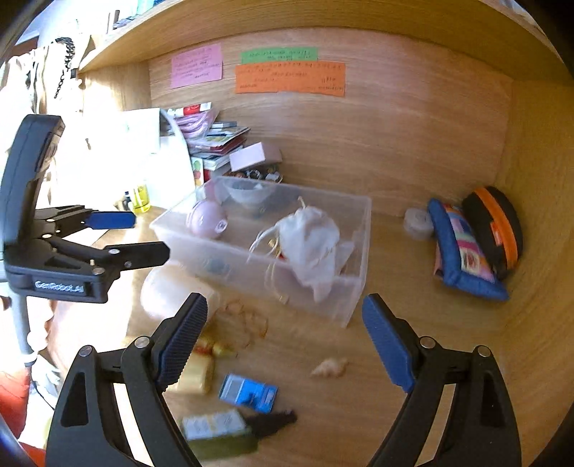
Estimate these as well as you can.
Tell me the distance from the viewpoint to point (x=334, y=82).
29.6 centimetres.
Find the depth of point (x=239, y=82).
34.3 centimetres.
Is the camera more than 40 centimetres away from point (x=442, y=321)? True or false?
False.
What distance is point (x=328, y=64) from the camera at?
27.8 centimetres.
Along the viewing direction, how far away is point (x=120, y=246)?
12.2 centimetres.
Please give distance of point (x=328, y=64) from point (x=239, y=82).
17.3 centimetres.
